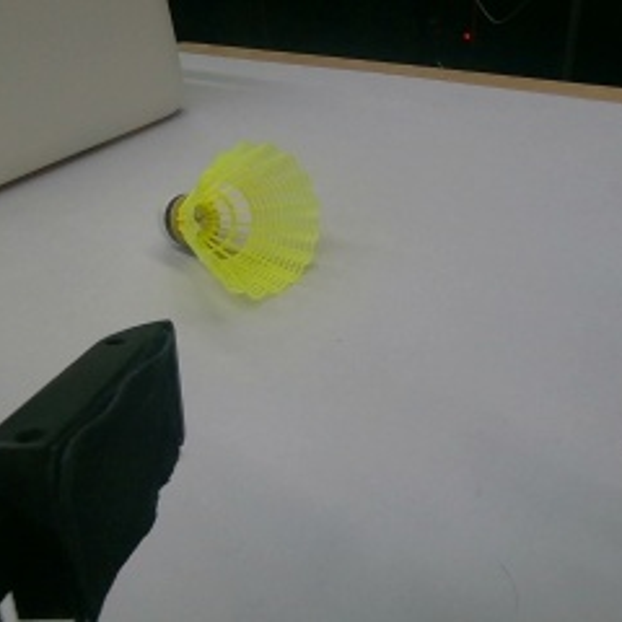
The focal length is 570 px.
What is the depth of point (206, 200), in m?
0.25
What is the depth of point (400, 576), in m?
0.15
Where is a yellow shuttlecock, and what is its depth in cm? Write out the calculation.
Position in the image: (244, 221)
Edges: (207, 172), (304, 269)
Apparent size = sqrt((304 - 207)**2 + (269 - 172)**2) = 137 px
Real size ~ 5.9 cm
Depth = focal length * real size / apparent size = 570 * 5.9 / 137 = 24.5 cm
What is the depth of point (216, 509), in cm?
16.6
